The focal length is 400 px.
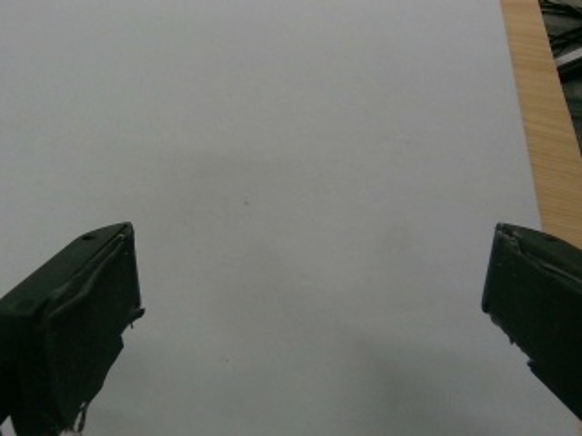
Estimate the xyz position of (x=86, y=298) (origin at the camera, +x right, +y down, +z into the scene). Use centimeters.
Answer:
(-3.5, 1.4, 6.7)

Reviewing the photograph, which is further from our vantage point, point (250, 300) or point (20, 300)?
point (250, 300)

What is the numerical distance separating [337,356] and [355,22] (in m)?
0.189

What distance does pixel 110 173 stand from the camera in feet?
0.518

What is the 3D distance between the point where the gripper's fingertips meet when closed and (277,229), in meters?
0.039

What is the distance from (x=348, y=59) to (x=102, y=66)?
12.6 centimetres

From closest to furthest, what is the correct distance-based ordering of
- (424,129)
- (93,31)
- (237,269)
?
(237,269), (424,129), (93,31)

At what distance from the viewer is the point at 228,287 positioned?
136 millimetres

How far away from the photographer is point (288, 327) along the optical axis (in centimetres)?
13.0

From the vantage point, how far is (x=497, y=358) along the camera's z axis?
0.131 meters

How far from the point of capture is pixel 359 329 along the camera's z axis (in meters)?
0.132

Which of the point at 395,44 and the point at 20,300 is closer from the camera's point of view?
the point at 20,300

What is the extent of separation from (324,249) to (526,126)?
14.0 centimetres

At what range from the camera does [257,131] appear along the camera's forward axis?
177 mm

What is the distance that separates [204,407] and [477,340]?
91mm

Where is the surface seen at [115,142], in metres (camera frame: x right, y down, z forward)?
(-0.076, -0.033, 0.167)

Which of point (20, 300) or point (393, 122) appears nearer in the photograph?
point (20, 300)

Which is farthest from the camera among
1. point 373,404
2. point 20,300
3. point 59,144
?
point 59,144

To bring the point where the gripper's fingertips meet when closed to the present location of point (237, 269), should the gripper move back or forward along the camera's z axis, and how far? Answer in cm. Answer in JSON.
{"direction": "forward", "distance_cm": 2.7}

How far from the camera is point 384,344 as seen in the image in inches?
5.12

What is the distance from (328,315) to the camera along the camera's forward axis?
0.439 feet

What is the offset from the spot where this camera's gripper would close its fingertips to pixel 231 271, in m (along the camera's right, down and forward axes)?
(-0.025, 0.013, 0.027)

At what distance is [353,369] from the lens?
0.409 feet

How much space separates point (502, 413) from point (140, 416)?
0.108 meters

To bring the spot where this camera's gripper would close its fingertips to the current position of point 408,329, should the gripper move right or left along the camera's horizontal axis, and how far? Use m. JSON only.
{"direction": "right", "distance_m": 0.035}

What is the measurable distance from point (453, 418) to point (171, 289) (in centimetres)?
9.7

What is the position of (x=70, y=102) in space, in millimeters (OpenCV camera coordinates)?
(-102, -53, 178)
